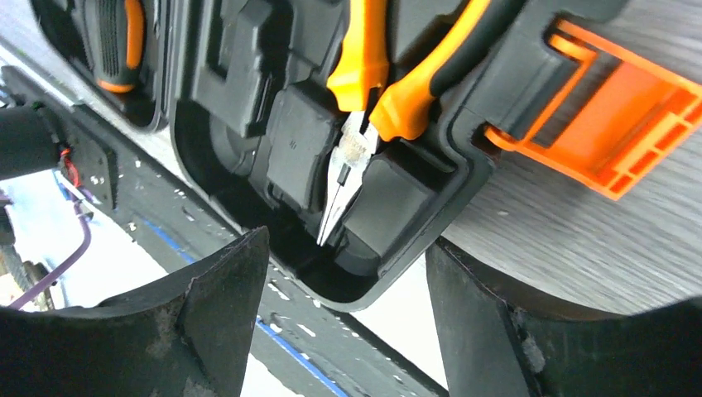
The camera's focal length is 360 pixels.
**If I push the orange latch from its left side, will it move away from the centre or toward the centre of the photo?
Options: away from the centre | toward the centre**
away from the centre

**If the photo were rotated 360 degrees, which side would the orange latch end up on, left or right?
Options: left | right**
right

